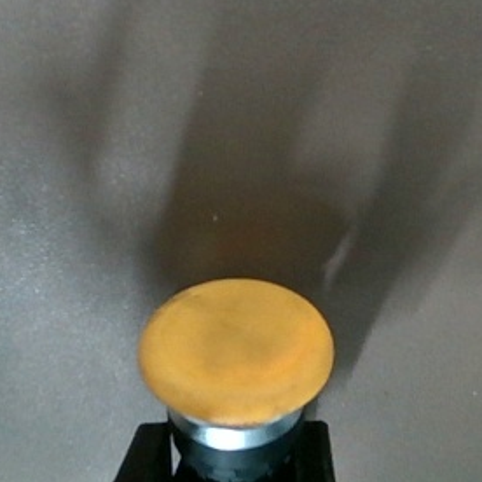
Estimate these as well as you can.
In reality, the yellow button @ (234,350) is 37 mm wide.
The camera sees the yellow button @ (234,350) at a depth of 130 mm.
